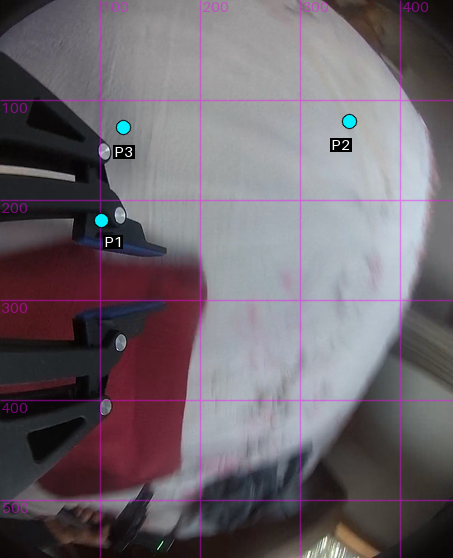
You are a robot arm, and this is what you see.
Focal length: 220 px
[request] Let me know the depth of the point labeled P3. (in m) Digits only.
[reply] 0.108
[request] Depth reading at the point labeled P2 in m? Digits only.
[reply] 0.194
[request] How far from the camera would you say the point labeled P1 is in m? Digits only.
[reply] 0.070
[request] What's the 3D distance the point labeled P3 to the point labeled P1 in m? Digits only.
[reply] 0.092
